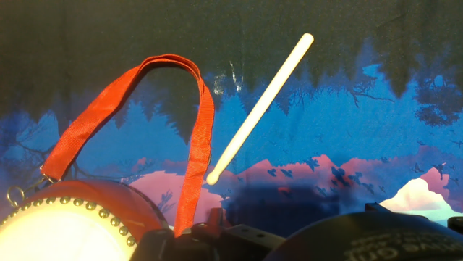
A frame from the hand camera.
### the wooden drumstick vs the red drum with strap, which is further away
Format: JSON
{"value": "wooden drumstick"}

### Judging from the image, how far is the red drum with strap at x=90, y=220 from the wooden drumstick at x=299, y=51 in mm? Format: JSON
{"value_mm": 306}

